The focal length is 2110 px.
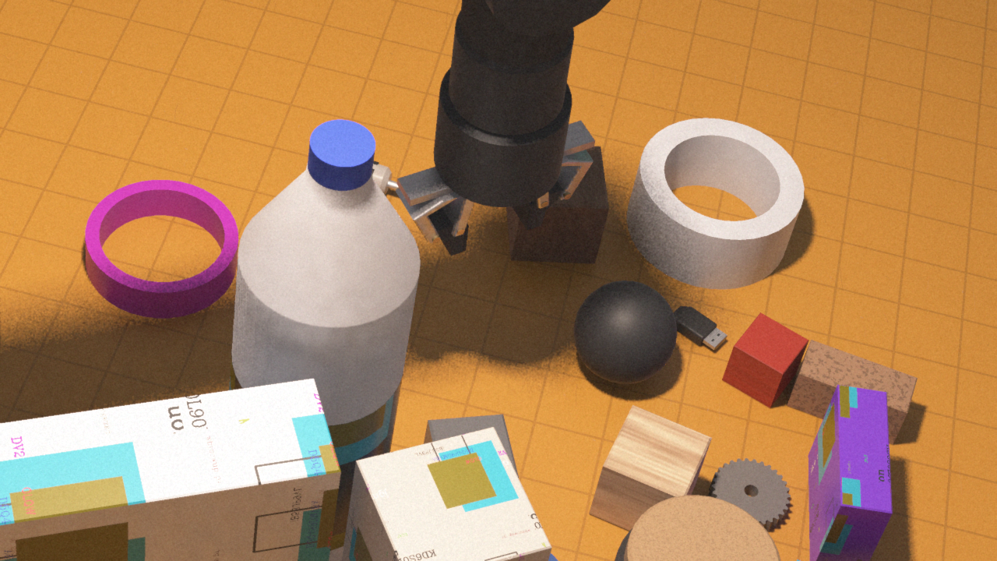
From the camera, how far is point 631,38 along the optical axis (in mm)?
1500

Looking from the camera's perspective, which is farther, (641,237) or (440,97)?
(641,237)

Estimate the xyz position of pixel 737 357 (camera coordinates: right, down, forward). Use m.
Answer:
(0.145, 0.047, 1.283)

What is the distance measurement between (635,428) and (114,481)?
14.44 inches

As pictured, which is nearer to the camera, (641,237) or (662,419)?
(662,419)

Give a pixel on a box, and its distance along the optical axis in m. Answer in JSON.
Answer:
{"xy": [852, 372], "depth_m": 1.279}

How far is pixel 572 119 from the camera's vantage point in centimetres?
143.8

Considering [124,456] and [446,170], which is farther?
[446,170]

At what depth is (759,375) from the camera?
1282 millimetres

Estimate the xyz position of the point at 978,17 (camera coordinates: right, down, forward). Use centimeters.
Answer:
(35.8, -19.6, 156.8)

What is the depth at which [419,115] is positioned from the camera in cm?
142.0

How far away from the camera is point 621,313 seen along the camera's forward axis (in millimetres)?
1249

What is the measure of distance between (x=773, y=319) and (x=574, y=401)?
0.134m

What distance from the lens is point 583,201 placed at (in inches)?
51.67

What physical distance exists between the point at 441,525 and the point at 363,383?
93mm

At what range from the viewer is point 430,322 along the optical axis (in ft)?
4.276

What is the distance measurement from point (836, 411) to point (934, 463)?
10.6cm

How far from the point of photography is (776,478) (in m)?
1.247
